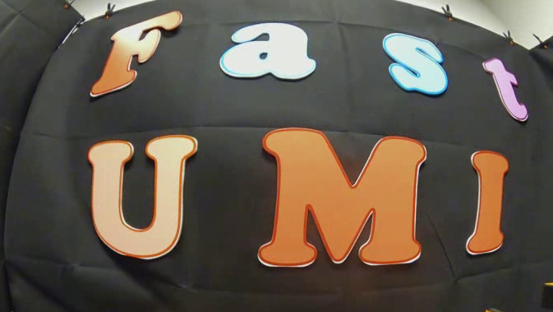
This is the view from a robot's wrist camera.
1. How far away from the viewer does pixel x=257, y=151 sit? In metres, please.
0.571
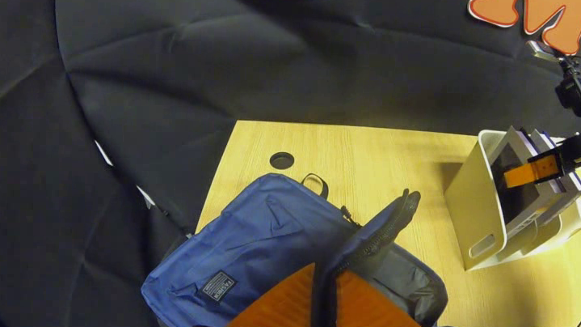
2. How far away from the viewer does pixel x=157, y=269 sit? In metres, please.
0.291
